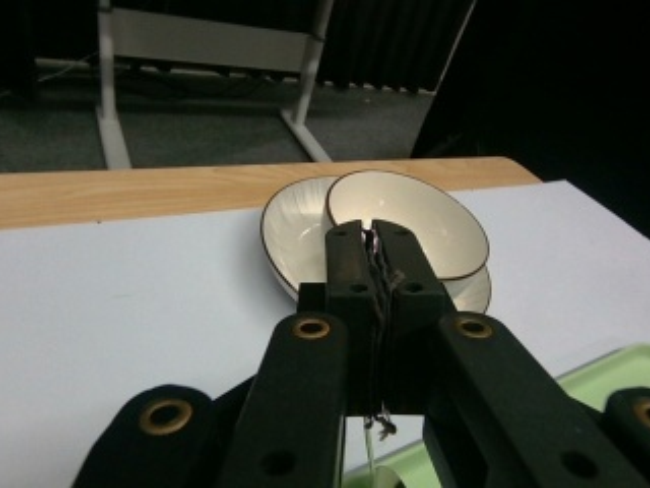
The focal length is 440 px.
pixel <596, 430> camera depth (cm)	5.2
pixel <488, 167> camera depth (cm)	63.2
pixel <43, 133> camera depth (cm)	146.3
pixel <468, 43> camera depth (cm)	139.1
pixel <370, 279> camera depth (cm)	8.8
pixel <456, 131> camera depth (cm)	150.7
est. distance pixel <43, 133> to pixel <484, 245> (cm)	161.0
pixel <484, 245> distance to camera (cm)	29.7
